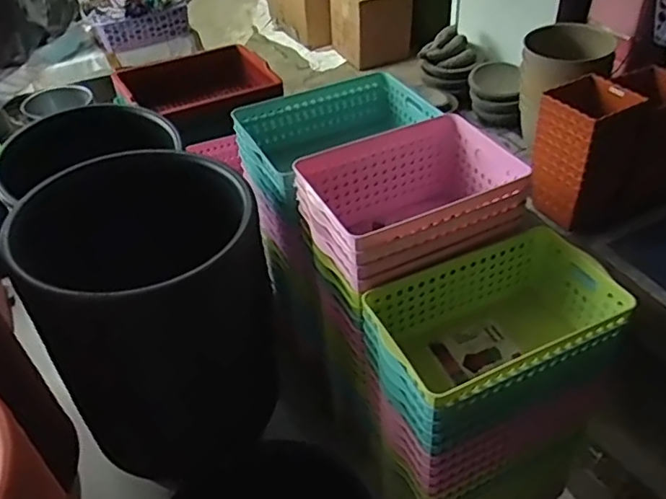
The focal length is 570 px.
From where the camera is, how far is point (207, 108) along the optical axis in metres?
1.682

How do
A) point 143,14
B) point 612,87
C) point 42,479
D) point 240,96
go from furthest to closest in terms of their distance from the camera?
1. point 143,14
2. point 240,96
3. point 612,87
4. point 42,479

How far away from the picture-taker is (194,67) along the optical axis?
5.388 ft

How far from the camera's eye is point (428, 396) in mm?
565

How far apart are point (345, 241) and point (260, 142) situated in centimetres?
36.8

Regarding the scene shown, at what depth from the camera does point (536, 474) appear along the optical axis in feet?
2.613

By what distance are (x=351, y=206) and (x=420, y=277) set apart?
17.4 cm

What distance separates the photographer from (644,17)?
1.372 m

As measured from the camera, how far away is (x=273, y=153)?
38.10 inches

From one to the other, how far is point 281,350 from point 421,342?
0.386 meters

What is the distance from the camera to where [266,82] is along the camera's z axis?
1.556m

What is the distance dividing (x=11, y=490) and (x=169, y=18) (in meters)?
2.316

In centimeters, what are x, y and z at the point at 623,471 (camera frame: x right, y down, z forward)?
(74.8, 57.2, 143.7)

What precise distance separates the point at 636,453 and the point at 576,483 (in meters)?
0.181

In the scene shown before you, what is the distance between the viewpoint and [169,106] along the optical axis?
66.63 inches

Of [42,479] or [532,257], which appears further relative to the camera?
[532,257]

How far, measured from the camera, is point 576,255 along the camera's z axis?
70.3 cm

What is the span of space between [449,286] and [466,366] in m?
0.101

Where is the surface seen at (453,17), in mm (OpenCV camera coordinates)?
(445, -855, 2089)

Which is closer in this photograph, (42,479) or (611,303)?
(42,479)

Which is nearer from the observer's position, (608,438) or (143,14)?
(608,438)

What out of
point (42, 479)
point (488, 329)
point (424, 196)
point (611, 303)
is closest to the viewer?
point (42, 479)

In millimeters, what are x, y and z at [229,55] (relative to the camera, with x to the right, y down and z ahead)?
(-286, -540, 1612)
